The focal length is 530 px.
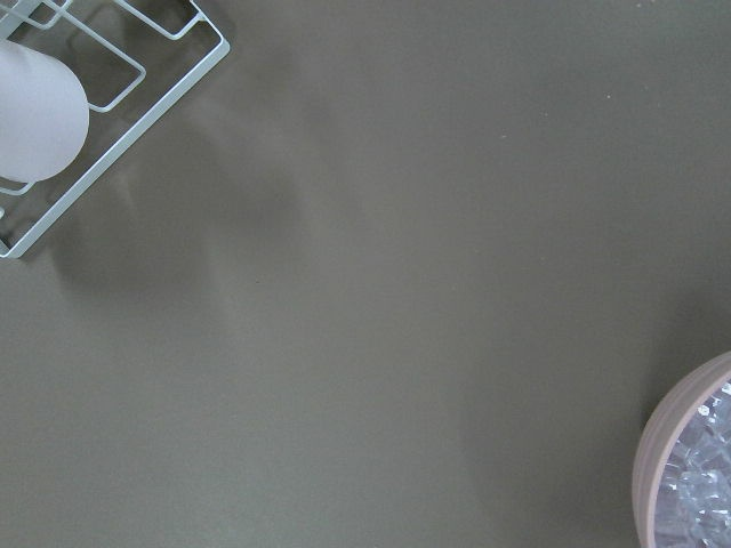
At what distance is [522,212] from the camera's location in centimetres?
36.5

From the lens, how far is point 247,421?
38.5cm

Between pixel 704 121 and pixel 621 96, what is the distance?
0.185ft

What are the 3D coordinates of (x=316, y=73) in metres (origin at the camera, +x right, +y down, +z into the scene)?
(-0.035, -0.144, 0.376)

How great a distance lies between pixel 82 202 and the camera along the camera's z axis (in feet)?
1.290

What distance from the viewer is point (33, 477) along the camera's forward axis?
1.311ft

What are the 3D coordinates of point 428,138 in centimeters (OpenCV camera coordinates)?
(4.4, -9.6, 37.0)

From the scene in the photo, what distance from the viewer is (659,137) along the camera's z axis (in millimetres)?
357

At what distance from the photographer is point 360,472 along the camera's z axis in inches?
14.88

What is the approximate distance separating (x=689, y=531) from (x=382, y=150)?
0.978 ft

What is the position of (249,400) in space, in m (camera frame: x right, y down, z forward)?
(-0.084, 0.089, 0.384)

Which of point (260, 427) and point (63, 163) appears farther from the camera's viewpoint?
point (260, 427)

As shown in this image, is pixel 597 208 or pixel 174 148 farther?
pixel 174 148

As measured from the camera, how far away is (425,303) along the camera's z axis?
14.64 inches

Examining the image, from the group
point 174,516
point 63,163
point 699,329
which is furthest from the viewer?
point 174,516

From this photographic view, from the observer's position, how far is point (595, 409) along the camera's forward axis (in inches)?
14.29

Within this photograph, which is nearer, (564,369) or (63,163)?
(63,163)

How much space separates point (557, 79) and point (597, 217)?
3.86 inches

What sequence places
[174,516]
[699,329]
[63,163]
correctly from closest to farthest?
[63,163]
[699,329]
[174,516]

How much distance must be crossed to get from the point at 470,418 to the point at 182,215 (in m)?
0.252

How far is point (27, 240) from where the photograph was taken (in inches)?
15.38

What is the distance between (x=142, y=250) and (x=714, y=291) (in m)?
0.400

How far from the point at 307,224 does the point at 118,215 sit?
14.2cm
